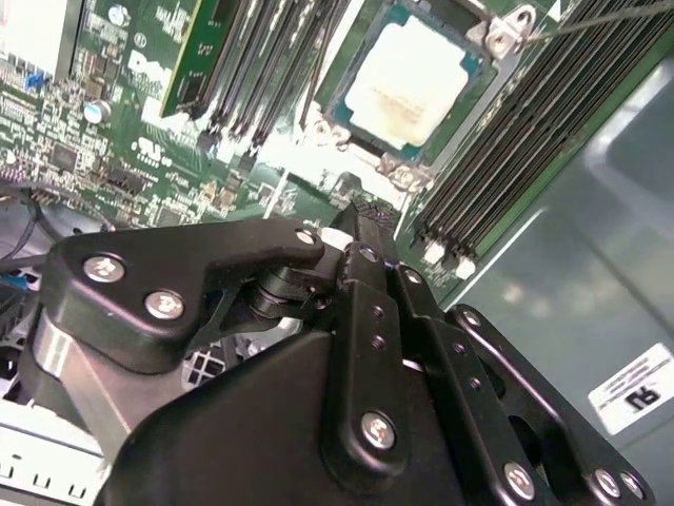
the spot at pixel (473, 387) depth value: 9cm
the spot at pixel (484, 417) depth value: 8cm
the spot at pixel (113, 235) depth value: 8cm
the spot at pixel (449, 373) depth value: 8cm
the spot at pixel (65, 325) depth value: 6cm
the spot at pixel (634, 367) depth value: 14cm
